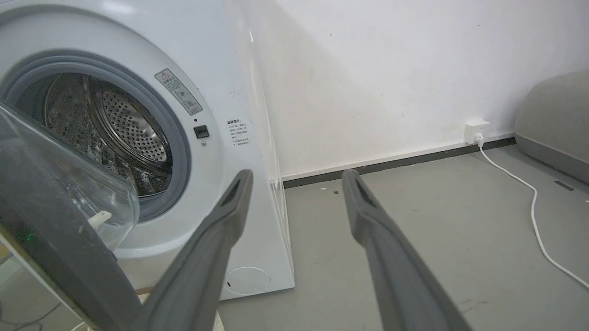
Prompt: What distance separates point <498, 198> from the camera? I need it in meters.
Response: 0.763 m

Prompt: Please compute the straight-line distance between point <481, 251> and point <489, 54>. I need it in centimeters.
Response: 75.8 cm

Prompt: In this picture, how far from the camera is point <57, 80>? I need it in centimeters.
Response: 41.8 cm

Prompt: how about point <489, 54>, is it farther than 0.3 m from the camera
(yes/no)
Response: Yes

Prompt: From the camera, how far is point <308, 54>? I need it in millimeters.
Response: 809 mm

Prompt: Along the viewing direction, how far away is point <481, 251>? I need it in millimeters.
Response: 609 mm

